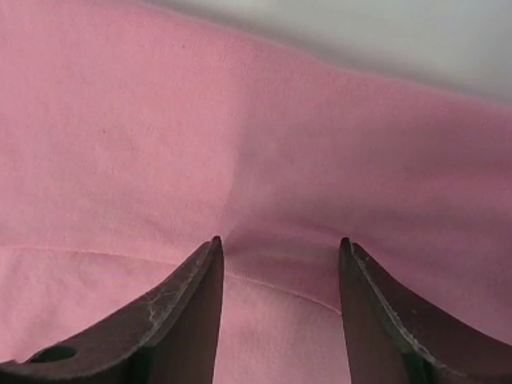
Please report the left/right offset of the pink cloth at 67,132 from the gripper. Left by 2.7 inches
